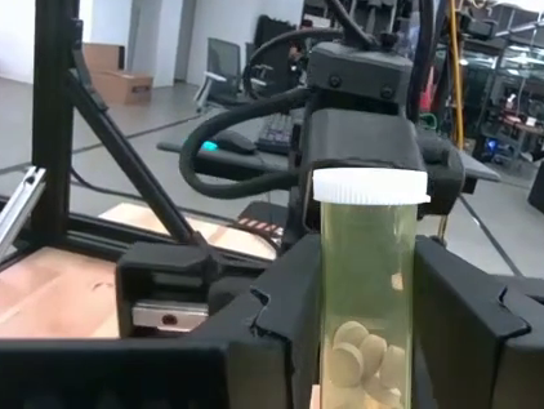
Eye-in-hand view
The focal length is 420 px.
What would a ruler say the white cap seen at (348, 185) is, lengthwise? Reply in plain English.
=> Looks like 1.0 inches.
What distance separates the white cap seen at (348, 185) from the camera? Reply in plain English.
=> Somewhere near 3.5 inches.
